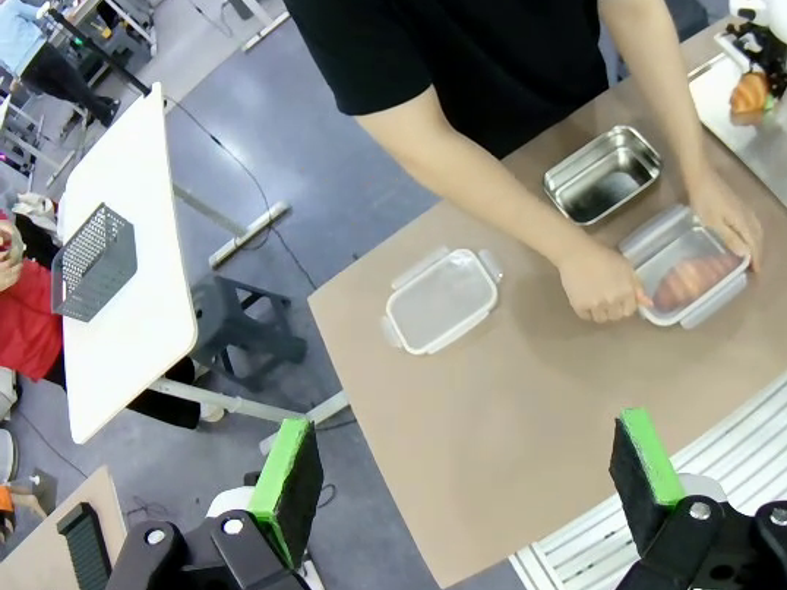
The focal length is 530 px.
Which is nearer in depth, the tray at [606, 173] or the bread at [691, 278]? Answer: the bread
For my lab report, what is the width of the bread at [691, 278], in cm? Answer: about 5.7 cm
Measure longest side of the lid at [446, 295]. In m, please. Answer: about 0.229 m
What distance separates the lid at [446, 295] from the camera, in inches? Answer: about 35.9 in
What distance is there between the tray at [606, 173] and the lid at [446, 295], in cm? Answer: about 35.0 cm
